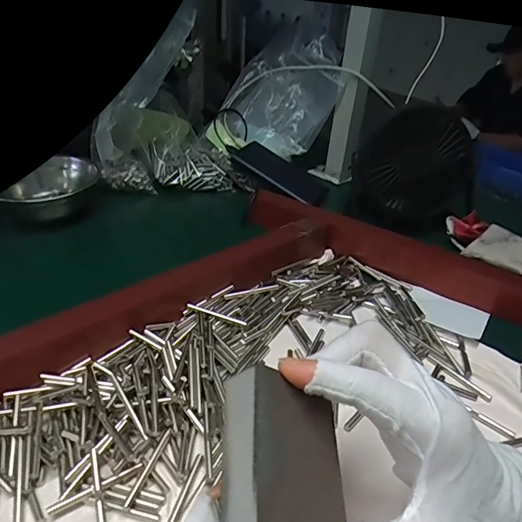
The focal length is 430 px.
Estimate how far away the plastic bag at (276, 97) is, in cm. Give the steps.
Endpoints: (309, 18), (233, 145)
True size ≈ 20.7 cm
Apparent size = √((309 - 233)² + (145 - 18)²) = 148 px
Depth = focal length · true size / apparent size = 430 · 20.7 / 148 = 60.1 cm
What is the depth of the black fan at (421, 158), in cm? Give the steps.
Endpoints: (415, 101), (415, 232)
True size ≈ 15.7 cm
Apparent size = 232 - 101 = 131 px
Depth = focal length · true size / apparent size = 430 · 15.7 / 131 = 51.5 cm
